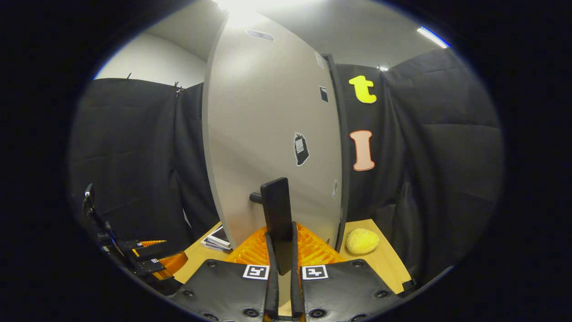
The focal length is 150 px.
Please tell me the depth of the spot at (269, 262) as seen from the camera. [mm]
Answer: 76 millimeters
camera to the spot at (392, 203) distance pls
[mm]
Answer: 821 millimeters
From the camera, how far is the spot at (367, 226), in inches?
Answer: 29.2 inches
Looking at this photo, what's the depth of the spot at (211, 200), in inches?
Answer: 36.1 inches
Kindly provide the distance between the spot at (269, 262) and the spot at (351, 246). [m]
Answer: 0.684 meters
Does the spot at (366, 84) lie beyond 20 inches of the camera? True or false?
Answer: True
